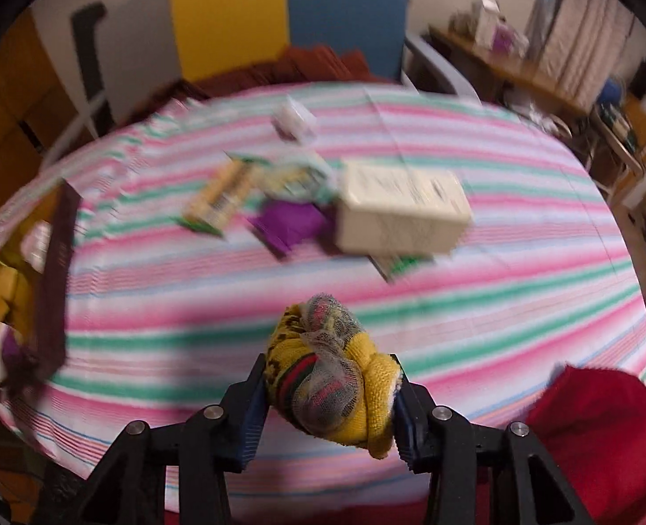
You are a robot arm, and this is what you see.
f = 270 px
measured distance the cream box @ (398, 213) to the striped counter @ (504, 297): 6 inches
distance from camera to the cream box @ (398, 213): 7 inches
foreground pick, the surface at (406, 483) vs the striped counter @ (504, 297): the surface at (406, 483)
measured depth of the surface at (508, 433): 2 inches
